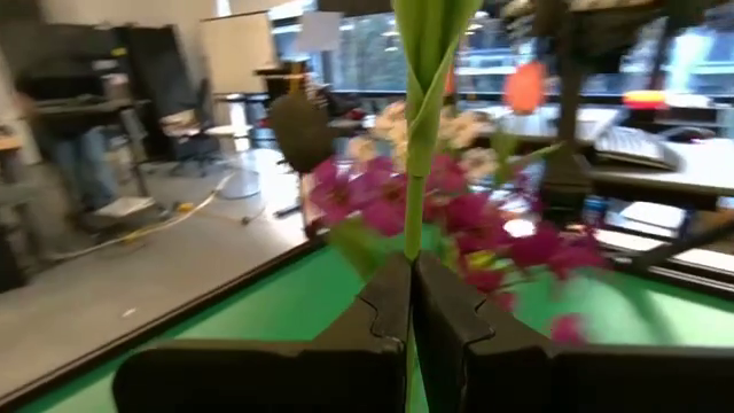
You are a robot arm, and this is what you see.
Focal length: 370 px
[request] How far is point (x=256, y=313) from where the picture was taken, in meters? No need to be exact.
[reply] about 0.55 meters
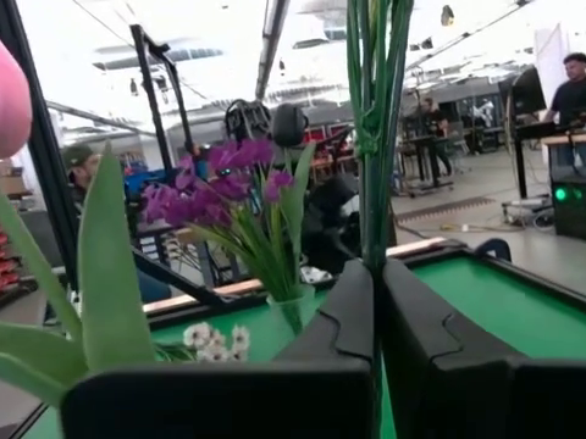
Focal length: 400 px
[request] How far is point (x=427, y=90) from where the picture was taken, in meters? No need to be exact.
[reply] about 5.45 meters
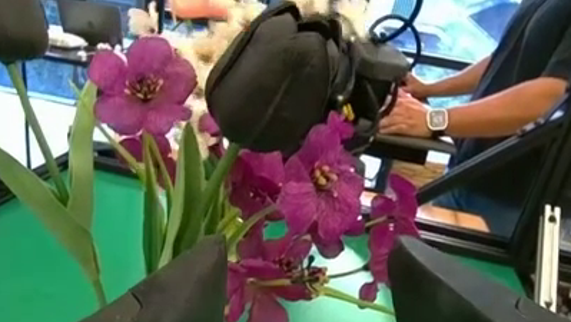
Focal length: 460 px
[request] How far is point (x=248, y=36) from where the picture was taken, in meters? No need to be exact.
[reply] about 0.13 meters
